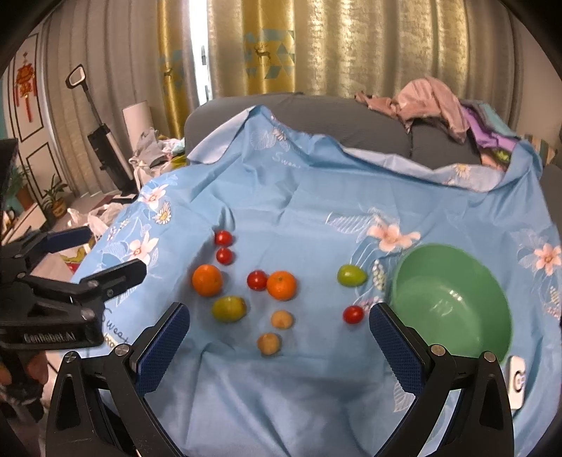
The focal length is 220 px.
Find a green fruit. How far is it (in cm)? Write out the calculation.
Location: (350, 275)
Edge pixels: (352, 264), (352, 286)
Span in pixels = 286 − 264 = 22 px
Actual span ≈ 3.2 cm
Distance = focal length × actual span / span in pixels = 220 × 3.2 / 22 = 32.0 cm
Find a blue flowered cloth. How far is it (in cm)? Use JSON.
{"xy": [303, 205], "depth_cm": 43.0}
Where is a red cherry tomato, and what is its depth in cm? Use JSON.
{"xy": [354, 313], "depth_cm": 25.1}
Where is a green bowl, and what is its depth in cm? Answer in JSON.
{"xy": [443, 294], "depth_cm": 26.2}
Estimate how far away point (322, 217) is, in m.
0.387
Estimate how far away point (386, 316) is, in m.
0.089
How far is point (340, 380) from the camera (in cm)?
18.2
